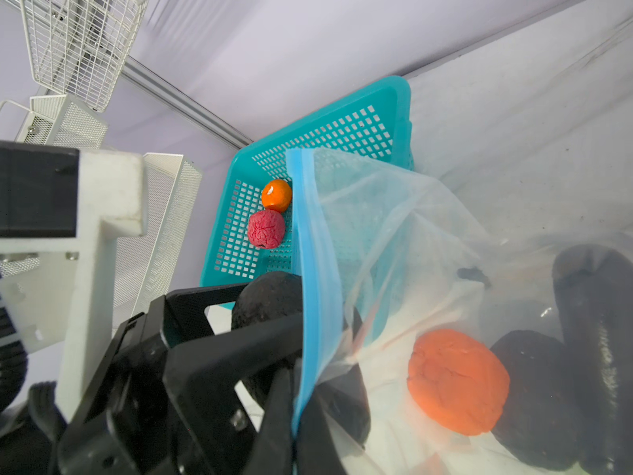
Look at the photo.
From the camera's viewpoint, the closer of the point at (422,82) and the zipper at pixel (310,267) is the zipper at pixel (310,267).
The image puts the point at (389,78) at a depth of 28.5 cm.
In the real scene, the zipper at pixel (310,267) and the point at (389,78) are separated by 27.0 cm, point to point.
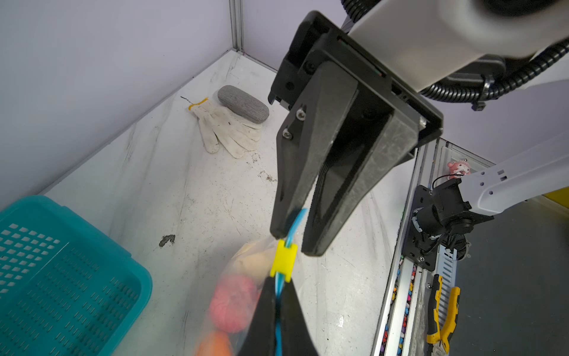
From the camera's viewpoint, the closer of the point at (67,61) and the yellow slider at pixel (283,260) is the yellow slider at pixel (283,260).
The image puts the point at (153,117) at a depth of 54.6 cm.
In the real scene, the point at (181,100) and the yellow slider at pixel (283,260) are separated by 62.4 cm, point to point.
